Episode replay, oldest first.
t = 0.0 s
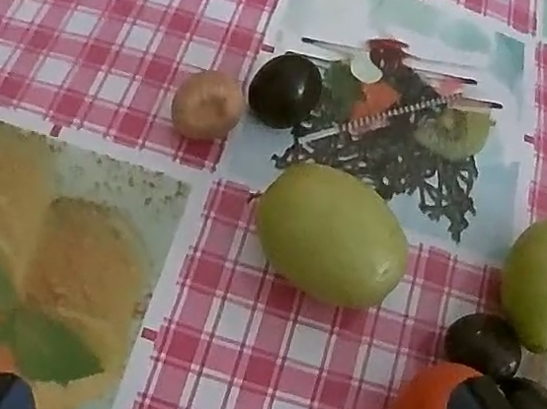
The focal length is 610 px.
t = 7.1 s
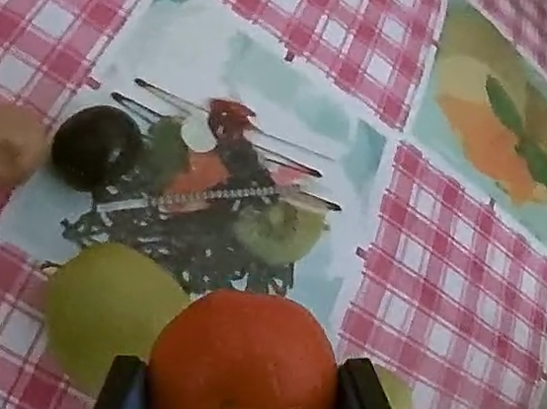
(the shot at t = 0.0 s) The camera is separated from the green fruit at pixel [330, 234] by 0.182 m.
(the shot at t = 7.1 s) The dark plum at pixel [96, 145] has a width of 0.029 m.
